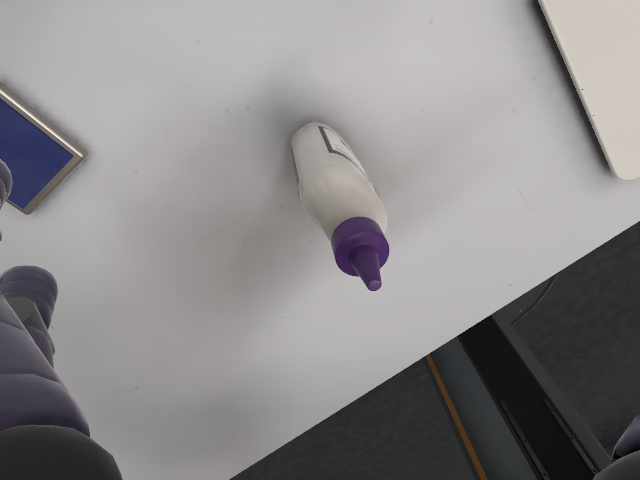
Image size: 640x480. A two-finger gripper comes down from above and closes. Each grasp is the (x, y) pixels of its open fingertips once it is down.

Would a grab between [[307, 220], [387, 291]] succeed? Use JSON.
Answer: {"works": true}

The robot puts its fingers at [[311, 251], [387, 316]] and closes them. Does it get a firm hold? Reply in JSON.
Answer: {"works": false, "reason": "slips"}

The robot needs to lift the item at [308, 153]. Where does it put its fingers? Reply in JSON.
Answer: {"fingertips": [[288, 246], [428, 254]]}

